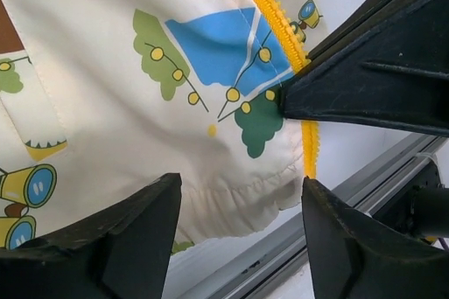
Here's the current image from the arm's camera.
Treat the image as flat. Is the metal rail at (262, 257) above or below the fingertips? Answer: Below.
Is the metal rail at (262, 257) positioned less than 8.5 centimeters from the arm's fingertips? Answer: No.
